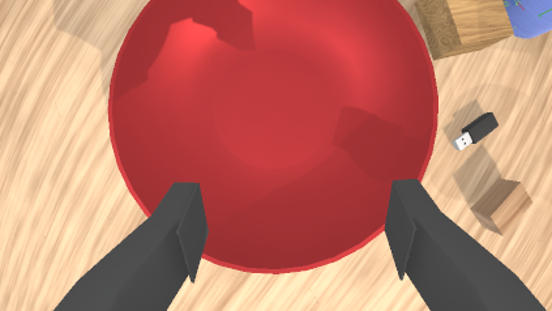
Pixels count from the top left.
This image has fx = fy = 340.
**Question:** How far across, left or right, is the block seen at (x=501, y=205) from the jaws (cm)?
**Answer:** Right: 13.8 centimeters

**Question:** How far across, left or right, is the cube seen at (x=462, y=15) from the jaws (cm)?
**Answer:** Right: 10.2 centimeters

**Question:** The plug seen at (x=475, y=131) within 20 centimeters of the fingers' ends? Yes or no?
**Answer:** Yes

**Question:** Sighting down the gripper, is the bowl seen at (x=274, y=105) within 3 centimeters of that line? Yes or no?
**Answer:** Yes

**Question:** How far should the hand move laterally to line up with the spot at (x=21, y=126) (cm)?
**Answer:** Left: 22.6 centimeters

**Question:** The bowl seen at (x=274, y=105): how far in front of the fingers, along the direction the hand points (cm)?
**Answer:** 11.0 centimeters

**Question:** Is the block seen at (x=501, y=205) higher or lower than the gripper's aim point in the wrist camera, and by what distance (cm)?
**Answer:** Down: 5.2 centimeters

**Question:** What forward distance along the approach axis separates the fingertips from the block seen at (x=501, y=205) (cm)?
**Answer:** 6.0 centimeters

